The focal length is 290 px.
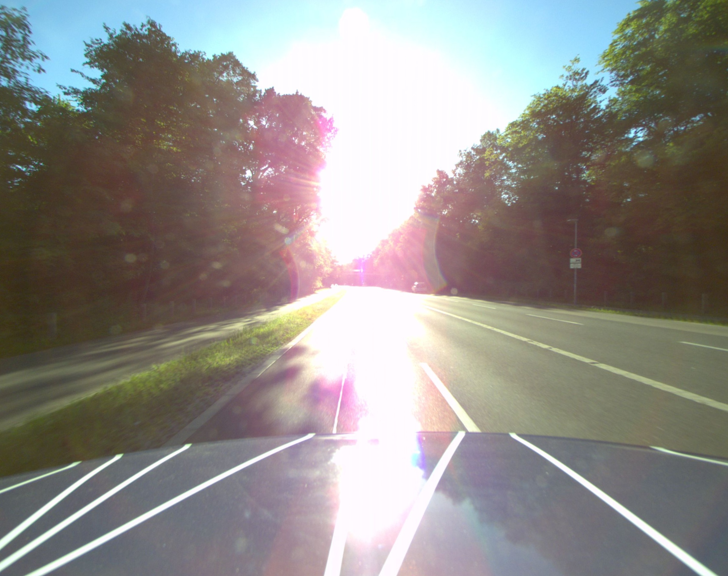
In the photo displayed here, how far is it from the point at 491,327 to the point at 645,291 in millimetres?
13786

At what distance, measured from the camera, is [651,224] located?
16003 millimetres

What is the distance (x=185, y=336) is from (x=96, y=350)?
91.9 inches

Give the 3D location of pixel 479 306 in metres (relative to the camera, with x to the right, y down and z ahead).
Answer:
(7.44, 1.17, 18.83)

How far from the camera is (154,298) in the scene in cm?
1591

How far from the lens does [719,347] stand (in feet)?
22.1

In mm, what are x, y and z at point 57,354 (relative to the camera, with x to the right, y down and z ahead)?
(-7520, 1633, 7150)

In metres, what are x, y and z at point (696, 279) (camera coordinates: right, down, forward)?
(16.06, -0.44, 14.15)

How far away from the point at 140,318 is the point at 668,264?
24.6 m

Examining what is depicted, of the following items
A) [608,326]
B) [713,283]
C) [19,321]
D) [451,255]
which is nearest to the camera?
[19,321]

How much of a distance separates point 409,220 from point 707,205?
57317mm

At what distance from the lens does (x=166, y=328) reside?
37.0ft

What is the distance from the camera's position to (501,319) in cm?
1255

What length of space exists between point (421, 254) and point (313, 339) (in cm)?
4591

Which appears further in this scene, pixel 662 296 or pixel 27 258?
pixel 662 296

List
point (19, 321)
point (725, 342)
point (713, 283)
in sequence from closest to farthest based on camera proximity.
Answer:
point (725, 342)
point (19, 321)
point (713, 283)

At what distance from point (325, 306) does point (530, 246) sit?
60.6 feet

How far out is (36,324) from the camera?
8.22 m

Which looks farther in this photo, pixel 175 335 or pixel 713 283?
pixel 713 283

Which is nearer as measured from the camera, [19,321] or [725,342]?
[725,342]

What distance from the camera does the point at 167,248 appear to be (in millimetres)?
15472

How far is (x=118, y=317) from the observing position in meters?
10.8

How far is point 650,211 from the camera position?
14709mm
